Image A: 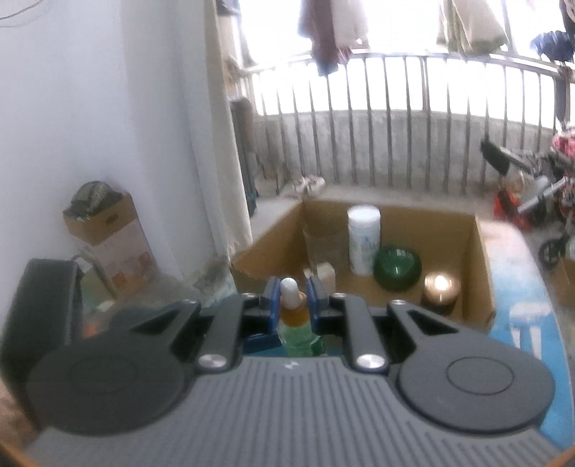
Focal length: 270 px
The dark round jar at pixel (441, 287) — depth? around 348 mm
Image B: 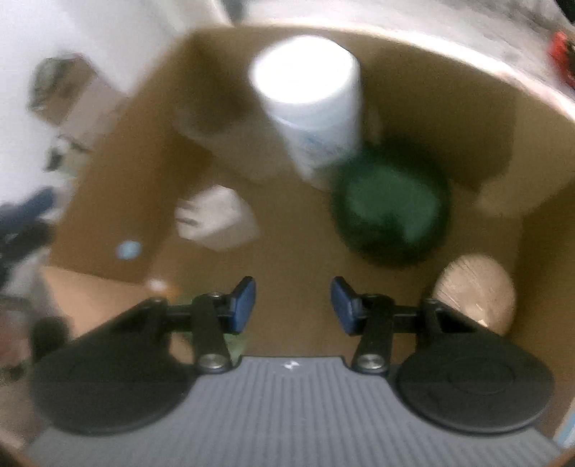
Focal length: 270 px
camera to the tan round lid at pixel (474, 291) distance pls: around 142 mm
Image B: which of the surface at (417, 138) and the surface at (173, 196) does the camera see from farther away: the surface at (173, 196)
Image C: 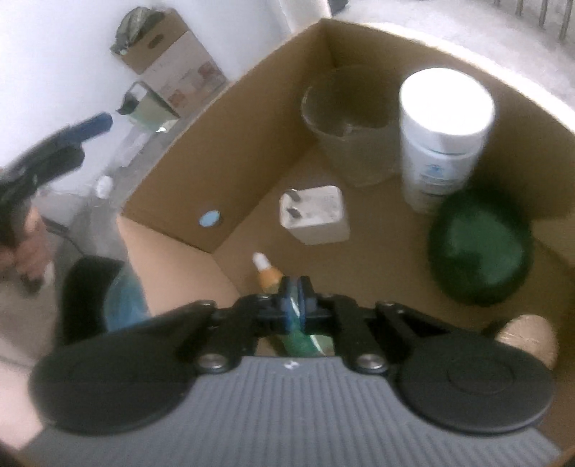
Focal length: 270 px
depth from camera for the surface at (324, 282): around 249 mm
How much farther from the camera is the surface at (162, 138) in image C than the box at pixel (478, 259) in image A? 1033 mm
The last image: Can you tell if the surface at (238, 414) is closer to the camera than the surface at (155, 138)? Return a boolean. true
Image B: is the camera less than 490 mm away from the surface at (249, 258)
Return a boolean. true
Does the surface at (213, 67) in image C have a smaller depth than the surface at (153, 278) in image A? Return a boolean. true
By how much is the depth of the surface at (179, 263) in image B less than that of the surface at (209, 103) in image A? 828 mm
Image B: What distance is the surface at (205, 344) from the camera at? around 66 mm
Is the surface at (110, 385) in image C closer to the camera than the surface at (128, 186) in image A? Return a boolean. true
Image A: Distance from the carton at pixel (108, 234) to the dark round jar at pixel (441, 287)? around 1411 mm
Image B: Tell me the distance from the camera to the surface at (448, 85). around 130 mm
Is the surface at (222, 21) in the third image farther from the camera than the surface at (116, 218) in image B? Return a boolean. true
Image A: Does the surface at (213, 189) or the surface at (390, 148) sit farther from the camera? the surface at (390, 148)
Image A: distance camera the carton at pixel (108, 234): around 1136 mm
